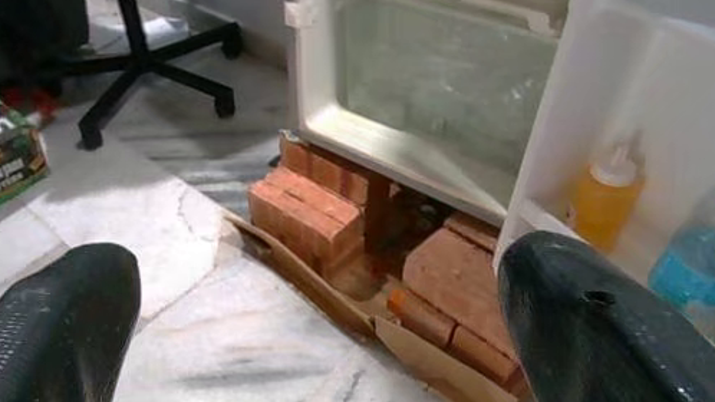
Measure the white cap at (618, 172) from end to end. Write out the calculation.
Physical size ≈ 3.4 cm
Edges: (605, 155), (629, 186)
Size in pixels = √((629 − 605)² + (186 − 155)²) = 39 px
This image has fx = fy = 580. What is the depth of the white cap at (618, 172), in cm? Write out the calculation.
Distance from the camera = focal length × physical size / size in pixels = 580 × 3.4 / 39 = 50.6 cm
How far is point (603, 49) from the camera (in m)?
0.461
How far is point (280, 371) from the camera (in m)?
0.892
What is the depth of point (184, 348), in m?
0.934
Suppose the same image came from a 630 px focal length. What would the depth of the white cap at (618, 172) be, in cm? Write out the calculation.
Distance from the camera = focal length × physical size / size in pixels = 630 × 3.4 / 39 = 54.9 cm
